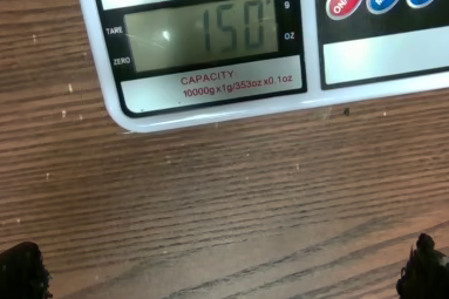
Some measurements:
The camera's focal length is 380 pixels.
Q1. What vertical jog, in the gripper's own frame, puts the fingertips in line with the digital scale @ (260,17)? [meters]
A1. up 0.050m

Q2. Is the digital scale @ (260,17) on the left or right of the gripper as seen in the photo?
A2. right

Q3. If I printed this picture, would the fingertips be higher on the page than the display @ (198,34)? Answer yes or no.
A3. no

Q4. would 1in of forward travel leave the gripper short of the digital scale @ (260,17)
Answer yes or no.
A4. yes

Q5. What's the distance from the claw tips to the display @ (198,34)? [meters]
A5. 0.077m

